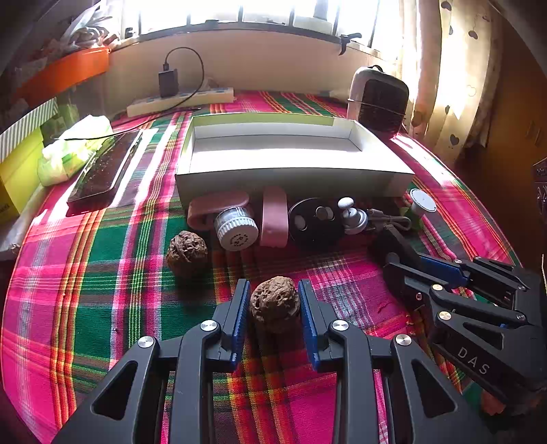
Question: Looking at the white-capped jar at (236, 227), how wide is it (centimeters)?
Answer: approx. 2.6 centimeters

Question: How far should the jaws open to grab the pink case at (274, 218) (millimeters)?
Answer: approx. 18 millimeters

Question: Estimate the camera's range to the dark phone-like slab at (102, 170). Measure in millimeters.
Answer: approx. 185 millimeters

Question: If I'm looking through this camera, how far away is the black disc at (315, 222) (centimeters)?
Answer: approx. 15.0 centimeters

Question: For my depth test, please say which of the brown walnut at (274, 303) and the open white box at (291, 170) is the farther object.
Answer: the open white box

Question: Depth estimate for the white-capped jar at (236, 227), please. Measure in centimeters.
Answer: approx. 13.0 centimeters

